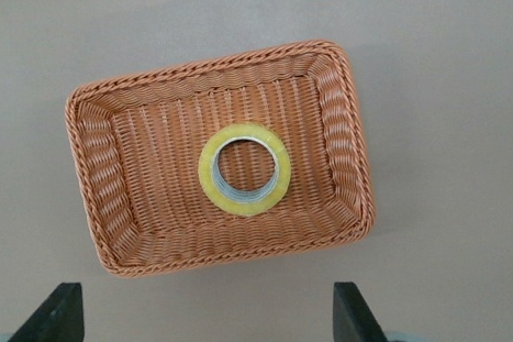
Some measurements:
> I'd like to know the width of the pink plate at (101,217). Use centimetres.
no pink plate in this image
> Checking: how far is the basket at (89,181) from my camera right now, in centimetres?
51
